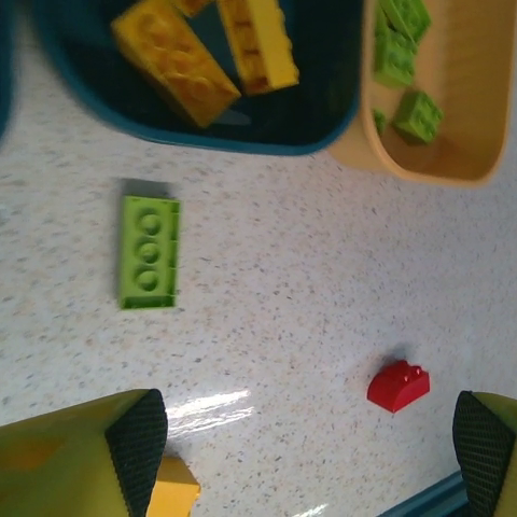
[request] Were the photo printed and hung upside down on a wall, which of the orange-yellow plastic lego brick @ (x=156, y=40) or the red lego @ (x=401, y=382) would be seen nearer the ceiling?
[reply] The red lego
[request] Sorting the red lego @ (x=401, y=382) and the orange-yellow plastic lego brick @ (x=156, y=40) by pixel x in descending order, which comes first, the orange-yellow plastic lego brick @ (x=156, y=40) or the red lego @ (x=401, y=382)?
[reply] The red lego
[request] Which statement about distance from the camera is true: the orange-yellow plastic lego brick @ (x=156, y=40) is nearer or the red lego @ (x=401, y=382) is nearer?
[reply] The orange-yellow plastic lego brick is nearer
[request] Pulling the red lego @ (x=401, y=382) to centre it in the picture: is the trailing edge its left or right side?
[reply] Right
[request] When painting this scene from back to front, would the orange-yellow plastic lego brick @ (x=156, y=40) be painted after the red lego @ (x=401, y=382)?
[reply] Yes
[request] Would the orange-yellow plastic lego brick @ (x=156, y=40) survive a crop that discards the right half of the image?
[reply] Yes
